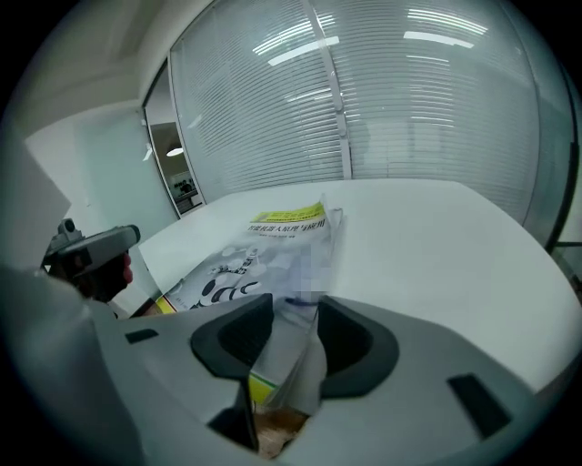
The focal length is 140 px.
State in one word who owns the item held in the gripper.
unknown
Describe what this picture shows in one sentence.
A gripper holds a book with a yellow band on its cover over a white table, with a glass partition and blinds behind it and another gripper-like device at the left.
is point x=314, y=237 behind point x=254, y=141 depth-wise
No
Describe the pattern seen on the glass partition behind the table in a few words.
thin horizontal blind slats
